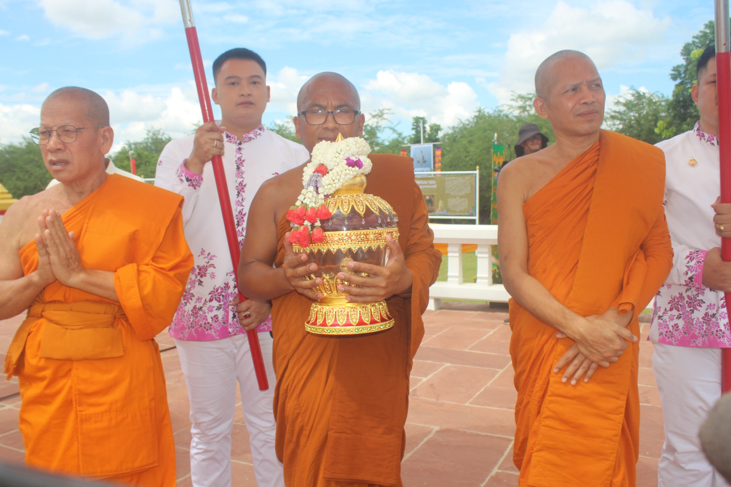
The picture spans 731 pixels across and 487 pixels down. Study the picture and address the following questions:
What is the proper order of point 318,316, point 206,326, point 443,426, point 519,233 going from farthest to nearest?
point 443,426 → point 206,326 → point 519,233 → point 318,316

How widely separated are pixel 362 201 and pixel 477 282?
6142 millimetres

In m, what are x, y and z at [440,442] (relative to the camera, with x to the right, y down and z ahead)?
(0.51, 1.36, 3.93)

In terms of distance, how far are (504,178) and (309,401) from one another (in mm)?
1317

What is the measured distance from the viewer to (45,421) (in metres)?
2.47

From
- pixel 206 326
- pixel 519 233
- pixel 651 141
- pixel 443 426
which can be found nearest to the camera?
pixel 519 233

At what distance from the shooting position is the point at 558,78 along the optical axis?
8.29 ft

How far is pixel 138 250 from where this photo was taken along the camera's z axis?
102 inches

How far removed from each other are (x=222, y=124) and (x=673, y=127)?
52.5 feet

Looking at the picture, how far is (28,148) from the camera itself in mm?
31094

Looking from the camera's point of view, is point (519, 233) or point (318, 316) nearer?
point (318, 316)

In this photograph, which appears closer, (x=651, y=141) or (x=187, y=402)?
(x=187, y=402)

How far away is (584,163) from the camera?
102 inches

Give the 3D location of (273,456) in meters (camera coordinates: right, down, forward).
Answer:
(-0.49, 1.14, 3.09)

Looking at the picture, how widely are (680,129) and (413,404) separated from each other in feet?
47.5

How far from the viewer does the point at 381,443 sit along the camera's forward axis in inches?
91.6

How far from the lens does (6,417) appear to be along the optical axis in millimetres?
4582

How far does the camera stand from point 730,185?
8.23ft

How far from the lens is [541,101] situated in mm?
2678

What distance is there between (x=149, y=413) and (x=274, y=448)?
2.55ft

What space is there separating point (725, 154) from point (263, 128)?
2.38 m

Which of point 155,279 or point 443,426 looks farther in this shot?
point 443,426

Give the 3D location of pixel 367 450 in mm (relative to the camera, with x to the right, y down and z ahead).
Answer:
(10, 830, 2311)
